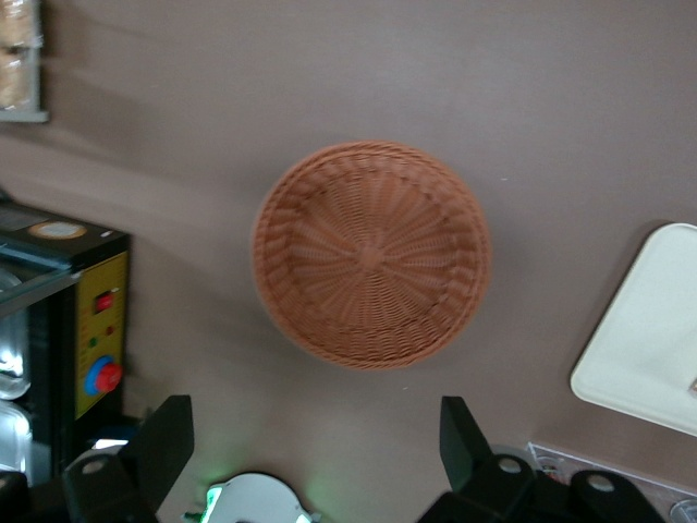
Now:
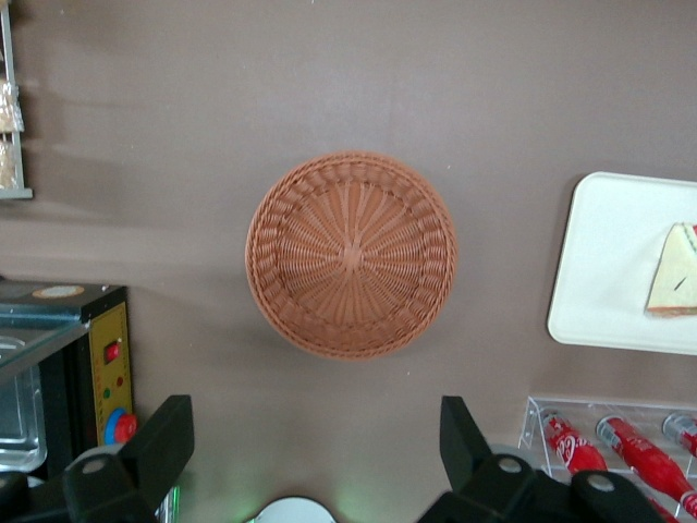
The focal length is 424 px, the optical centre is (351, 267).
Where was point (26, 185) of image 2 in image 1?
[42, 108]
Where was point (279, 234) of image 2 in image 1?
[295, 216]
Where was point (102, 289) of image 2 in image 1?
[103, 235]
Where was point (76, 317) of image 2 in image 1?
[67, 266]
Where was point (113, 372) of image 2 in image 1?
[103, 321]
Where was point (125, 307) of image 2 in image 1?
[127, 256]
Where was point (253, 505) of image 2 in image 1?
[224, 470]
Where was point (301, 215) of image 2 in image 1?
[323, 200]
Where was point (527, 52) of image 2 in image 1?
[640, 58]
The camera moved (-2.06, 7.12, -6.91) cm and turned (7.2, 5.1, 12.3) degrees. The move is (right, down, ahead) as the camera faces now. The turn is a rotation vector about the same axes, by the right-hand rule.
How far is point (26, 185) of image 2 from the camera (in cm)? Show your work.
In image 1: (42, 108)
Lens distortion: small
With the camera's turn undone = (42, 108) rotated by (-7.2, -5.1, -12.3) degrees = (-32, 232)
Parallax in x = -32 - 26 = -58 px
Pixels from centre = -32 - 351 = -383 px
Depth = (focal length * move right - pixels from centre * move ahead) / parallax = (424 * (-2.06) - (-383) * (-6.91)) / (-58) = (-873.44 - 2646.53) / (-58) = -3519.97 / (-58) = 60.7 cm
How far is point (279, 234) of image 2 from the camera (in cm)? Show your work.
In image 1: (295, 216)
Lens distortion: small
With the camera's turn undone = (295, 216) rotated by (-7.2, -5.1, -12.3) degrees = (253, 286)
Parallax in y = 286 - 234 = 52 px
Pixels from centre = 286 - 267 = 19 px
Depth = (focal length * move down - pixels from centre * move ahead) / parallax = (424 * 7.12 - 19 * (-6.91)) / 52 = (3018.88 - (-131.29)) / 52 = 3150.17 / 52 = 60.6 cm
